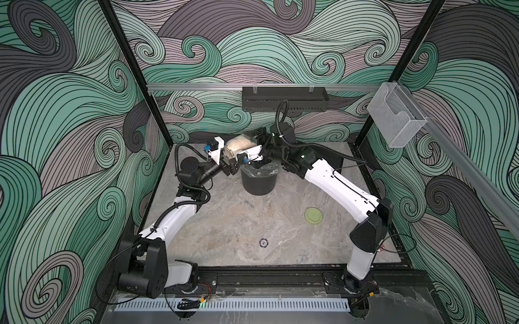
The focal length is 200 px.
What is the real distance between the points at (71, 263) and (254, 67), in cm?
97.6
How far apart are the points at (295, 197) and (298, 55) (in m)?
0.666
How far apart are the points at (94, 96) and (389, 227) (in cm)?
100.6
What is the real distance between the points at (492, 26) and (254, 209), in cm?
100.7
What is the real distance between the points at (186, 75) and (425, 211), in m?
1.205
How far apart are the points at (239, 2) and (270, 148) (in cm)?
55.9
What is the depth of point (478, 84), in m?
0.598
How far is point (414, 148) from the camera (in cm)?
84.3
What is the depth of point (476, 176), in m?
0.577
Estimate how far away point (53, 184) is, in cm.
55.0
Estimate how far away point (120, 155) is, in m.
0.822
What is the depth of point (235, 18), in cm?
77.8
